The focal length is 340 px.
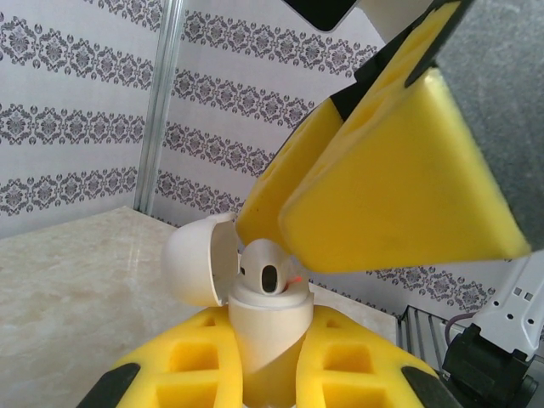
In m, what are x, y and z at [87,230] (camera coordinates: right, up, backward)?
(-0.378, -0.051, -0.701)

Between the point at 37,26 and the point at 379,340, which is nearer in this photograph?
the point at 379,340

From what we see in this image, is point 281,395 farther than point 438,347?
No

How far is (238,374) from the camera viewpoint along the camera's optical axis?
0.061 metres

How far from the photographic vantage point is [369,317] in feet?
2.170

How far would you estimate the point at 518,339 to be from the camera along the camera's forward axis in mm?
368

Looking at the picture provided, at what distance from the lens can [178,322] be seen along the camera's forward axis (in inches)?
19.99

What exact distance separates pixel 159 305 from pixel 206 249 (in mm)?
507

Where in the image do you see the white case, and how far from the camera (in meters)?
(265,326), 0.072 meters

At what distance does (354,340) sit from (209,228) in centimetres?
4.1

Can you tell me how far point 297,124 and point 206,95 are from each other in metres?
0.243

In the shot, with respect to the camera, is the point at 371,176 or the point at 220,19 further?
the point at 220,19

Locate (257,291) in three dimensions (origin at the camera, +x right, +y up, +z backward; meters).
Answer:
(-0.002, -0.019, -0.076)

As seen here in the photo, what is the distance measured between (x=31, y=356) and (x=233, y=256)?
421 mm

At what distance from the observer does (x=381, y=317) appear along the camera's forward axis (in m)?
0.673

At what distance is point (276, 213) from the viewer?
0.365 feet

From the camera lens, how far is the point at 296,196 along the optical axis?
0.068 meters

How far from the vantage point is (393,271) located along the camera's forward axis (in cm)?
74.4
